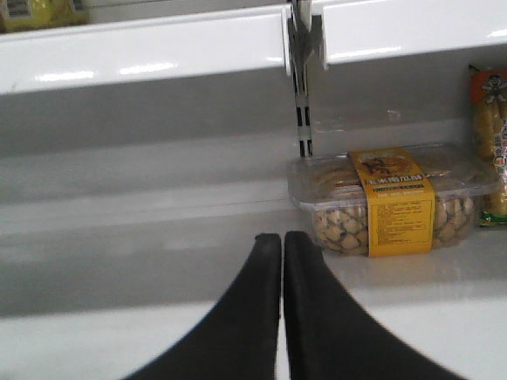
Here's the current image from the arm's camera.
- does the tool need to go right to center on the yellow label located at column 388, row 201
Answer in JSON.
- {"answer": true}
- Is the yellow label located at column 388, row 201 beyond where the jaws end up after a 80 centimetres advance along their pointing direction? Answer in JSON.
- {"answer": false}
